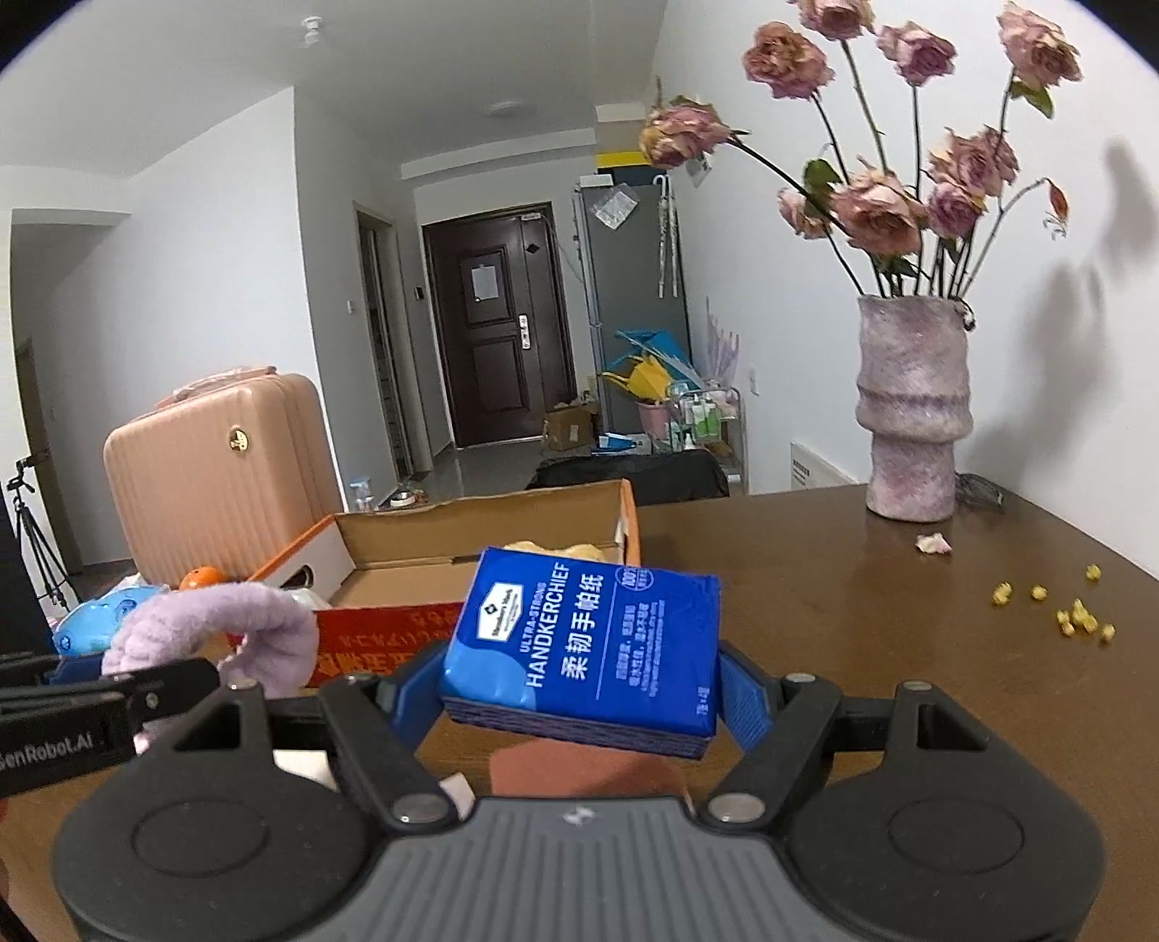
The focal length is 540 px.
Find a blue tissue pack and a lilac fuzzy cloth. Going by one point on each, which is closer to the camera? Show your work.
Blue tissue pack: at (561, 649), depth ≈ 12.8 cm
Lilac fuzzy cloth: at (171, 626), depth ≈ 15.5 cm
Compare the depths: 12.8 < 15.5
Closer: blue tissue pack
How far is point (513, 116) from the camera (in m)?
3.164
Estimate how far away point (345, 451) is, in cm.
284.0
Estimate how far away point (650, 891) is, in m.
0.043
